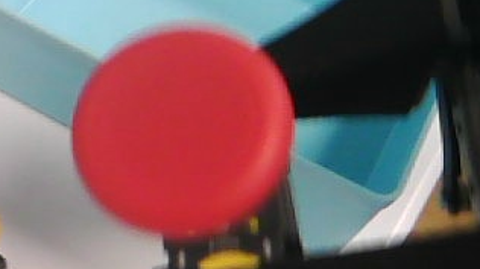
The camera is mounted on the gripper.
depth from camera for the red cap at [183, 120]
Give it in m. 0.149 m.
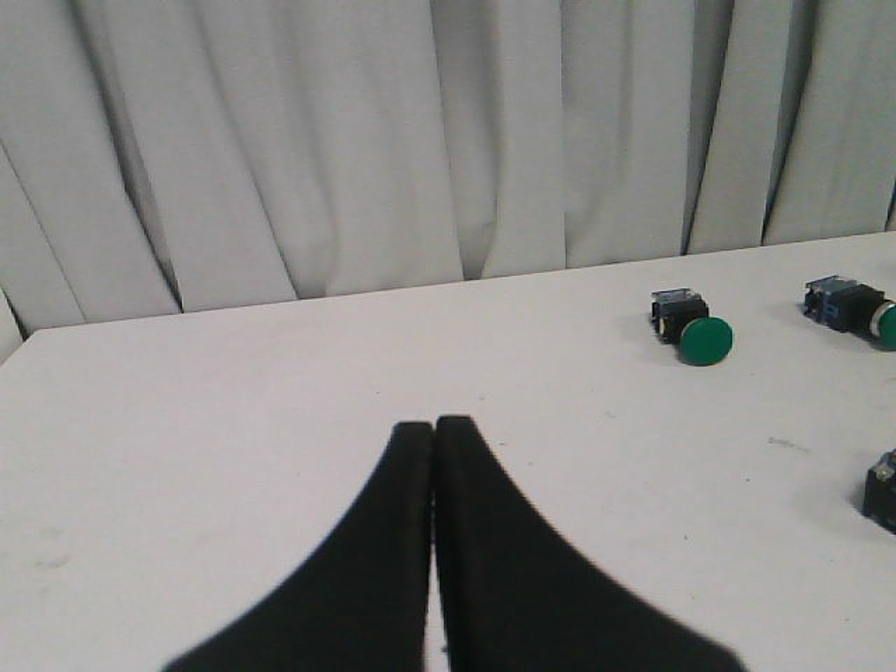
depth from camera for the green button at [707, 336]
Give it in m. 0.502 m.
